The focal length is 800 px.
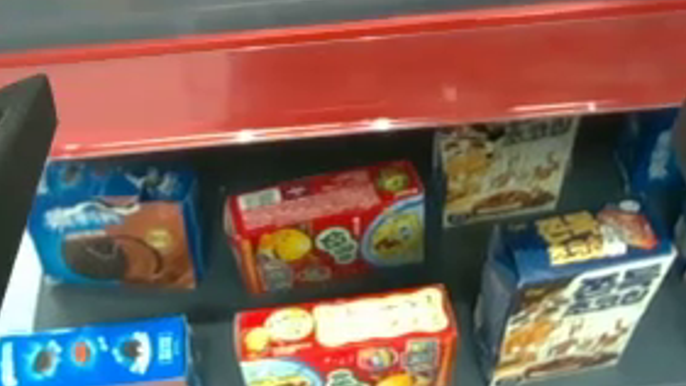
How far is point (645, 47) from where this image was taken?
26.5 centimetres

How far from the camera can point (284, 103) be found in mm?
260

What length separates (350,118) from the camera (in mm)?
266

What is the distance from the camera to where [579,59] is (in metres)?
0.26

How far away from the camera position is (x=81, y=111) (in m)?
0.26
